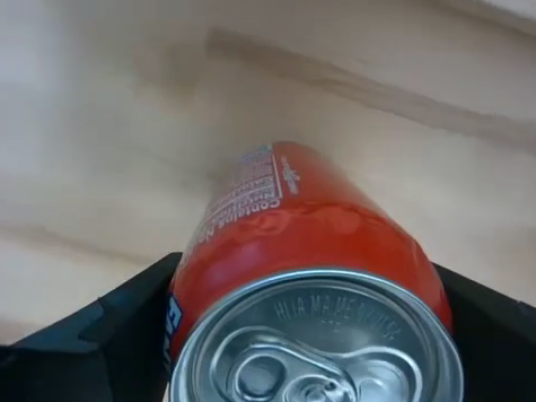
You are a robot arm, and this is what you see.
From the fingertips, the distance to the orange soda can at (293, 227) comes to 1.4 inches.
